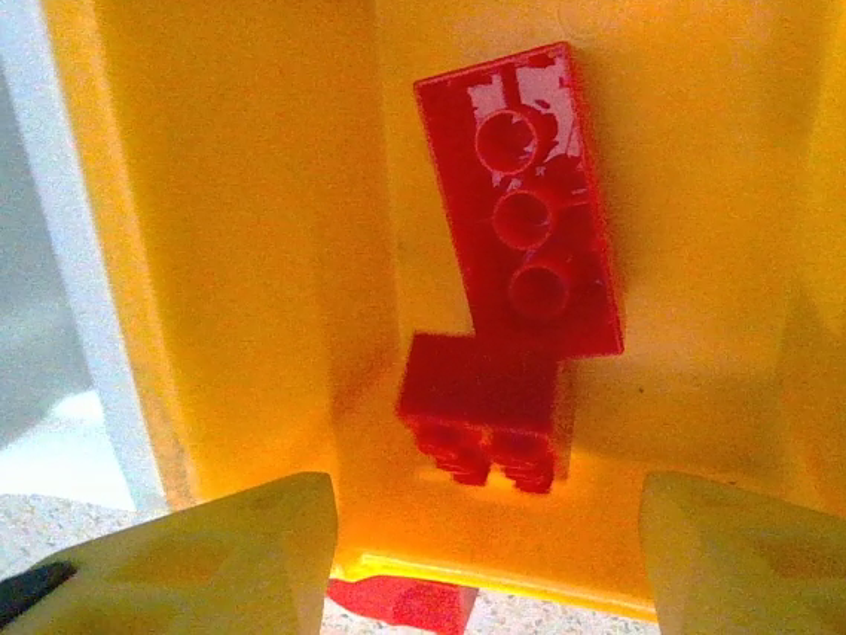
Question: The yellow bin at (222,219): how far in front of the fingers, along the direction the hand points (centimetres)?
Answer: Roughly 2.1 cm.

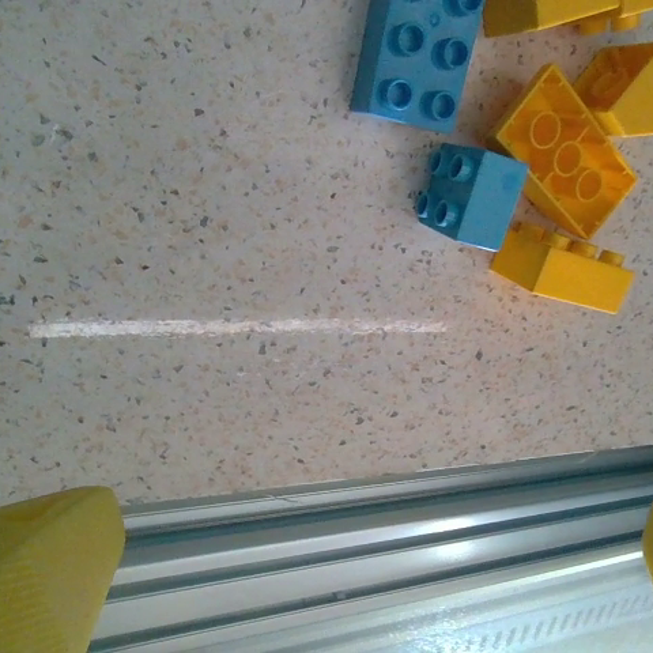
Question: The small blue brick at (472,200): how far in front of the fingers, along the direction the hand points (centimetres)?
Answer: Roughly 11.2 cm.

